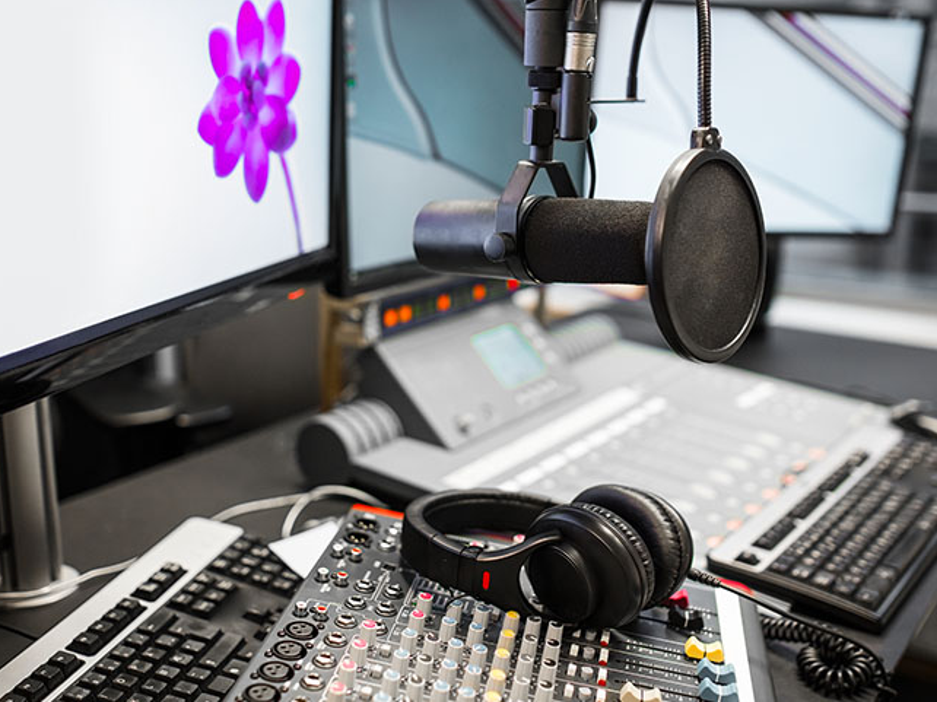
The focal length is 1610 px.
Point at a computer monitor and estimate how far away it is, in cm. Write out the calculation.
Pixel: (768, 108)
Opposite edges: (596, 85), (911, 126)
Size in pixels = sqrt((911 - 596)^2 + (126 - 85)^2) = 318 px
Real size: about 41.4 cm
Distance from the camera = focal length * real size / size in pixels = 1610 * 41.4 / 318 = 209.6 cm
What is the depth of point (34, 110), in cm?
112.5
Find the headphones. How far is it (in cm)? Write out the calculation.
Pixel: (553, 552)
Opposite edges: (402, 540), (691, 561)
Size in pixels = sqrt((691 - 402)^2 + (561 - 540)^2) = 290 px
Real size: about 21.2 cm
Distance from the camera = focal length * real size / size in pixels = 1610 * 21.2 / 290 = 117.7 cm
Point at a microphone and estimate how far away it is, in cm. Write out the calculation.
Pixel: (629, 247)
Opposite edges: (413, 229), (764, 261)
Size in pixels = sqrt((764 - 413)^2 + (261 - 229)^2) = 352 px
Real size: about 22.7 cm
Distance from the camera = focal length * real size / size in pixels = 1610 * 22.7 / 352 = 103.8 cm
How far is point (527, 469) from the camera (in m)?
1.574
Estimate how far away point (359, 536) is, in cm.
127.2
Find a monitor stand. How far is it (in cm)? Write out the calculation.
Pixel: (24, 505)
Opposite edges: (16, 409), (34, 604)
Size in pixels = sqrt((34 - 16)^2 + (604 - 409)^2) = 196 px
Real size: about 16.0 cm
Distance from the camera = focal length * real size / size in pixels = 1610 * 16.0 / 196 = 131.4 cm
